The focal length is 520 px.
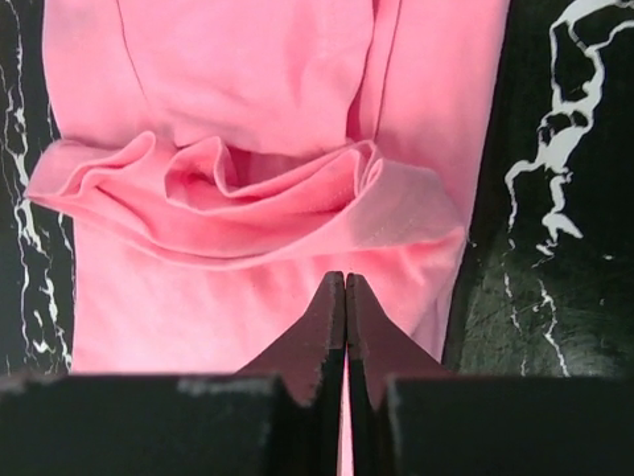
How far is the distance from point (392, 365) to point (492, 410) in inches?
2.02

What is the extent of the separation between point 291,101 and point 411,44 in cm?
5.2

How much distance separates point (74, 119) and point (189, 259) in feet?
0.349

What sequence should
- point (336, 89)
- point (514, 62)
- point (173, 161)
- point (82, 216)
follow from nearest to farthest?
point (514, 62) → point (336, 89) → point (173, 161) → point (82, 216)

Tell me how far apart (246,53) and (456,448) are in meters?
0.208

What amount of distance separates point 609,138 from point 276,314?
14.0 centimetres

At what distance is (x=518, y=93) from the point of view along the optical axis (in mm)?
174

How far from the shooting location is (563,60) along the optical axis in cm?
16.4

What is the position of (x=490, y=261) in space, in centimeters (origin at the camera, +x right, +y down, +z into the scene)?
(6.5, 0.9, 19.1)

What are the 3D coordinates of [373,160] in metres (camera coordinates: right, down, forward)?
(0.019, -0.026, 0.175)

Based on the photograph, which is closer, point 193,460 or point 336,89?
point 193,460

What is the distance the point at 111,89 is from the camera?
0.251 metres

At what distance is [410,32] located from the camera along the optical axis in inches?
7.15

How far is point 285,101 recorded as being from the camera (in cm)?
20.7

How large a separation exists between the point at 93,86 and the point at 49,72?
2.8 cm

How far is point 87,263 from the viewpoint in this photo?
289mm

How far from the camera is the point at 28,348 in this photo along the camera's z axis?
1.223 feet

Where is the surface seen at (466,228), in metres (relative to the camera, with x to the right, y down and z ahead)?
(0.055, -0.004, 0.188)

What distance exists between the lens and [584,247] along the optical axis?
0.566 ft

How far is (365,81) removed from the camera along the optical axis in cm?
19.2

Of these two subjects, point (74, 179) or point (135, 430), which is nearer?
point (135, 430)

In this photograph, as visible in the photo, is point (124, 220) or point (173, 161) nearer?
point (173, 161)

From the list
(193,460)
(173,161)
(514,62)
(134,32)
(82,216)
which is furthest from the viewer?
(82,216)
